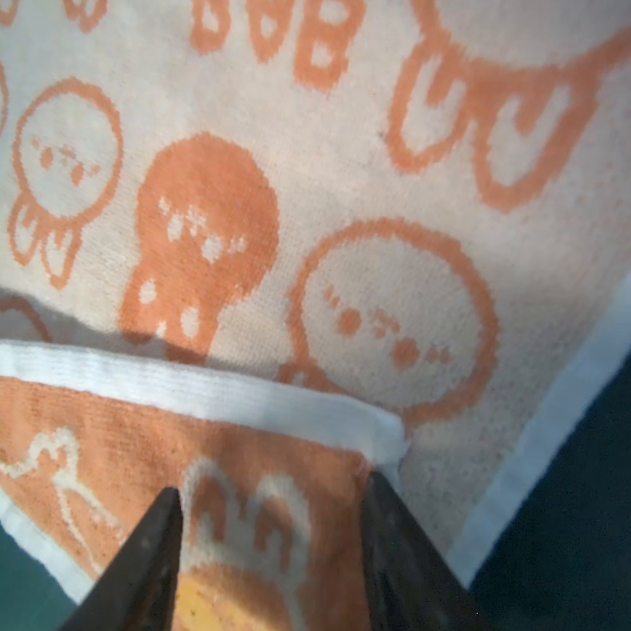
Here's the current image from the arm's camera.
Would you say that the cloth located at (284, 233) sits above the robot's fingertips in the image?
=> yes
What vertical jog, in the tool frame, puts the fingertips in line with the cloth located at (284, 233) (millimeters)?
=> 57 mm up
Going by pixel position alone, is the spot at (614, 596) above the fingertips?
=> no
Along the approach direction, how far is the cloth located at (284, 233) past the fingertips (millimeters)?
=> approximately 31 mm
